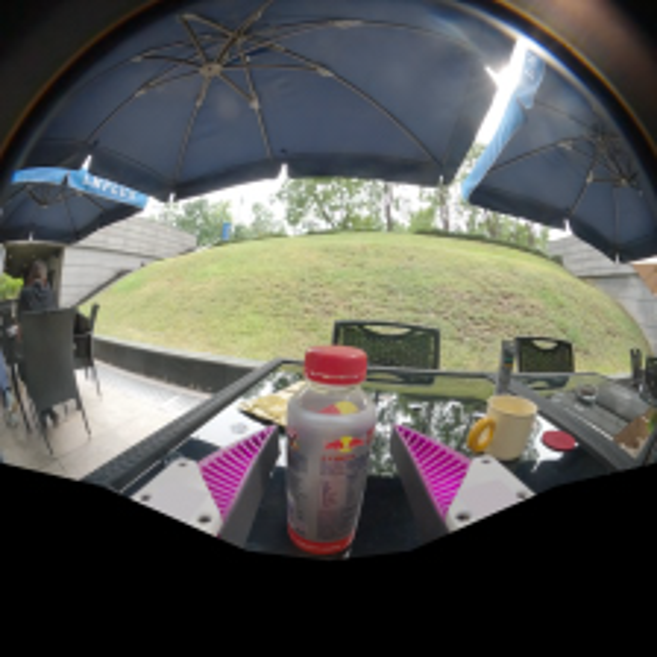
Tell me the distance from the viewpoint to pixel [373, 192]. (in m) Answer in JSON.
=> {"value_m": 4.66}
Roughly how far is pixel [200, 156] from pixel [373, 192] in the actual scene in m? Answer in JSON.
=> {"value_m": 3.87}
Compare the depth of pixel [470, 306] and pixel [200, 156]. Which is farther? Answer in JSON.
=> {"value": "pixel [470, 306]"}
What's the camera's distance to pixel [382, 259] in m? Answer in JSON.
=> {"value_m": 4.61}
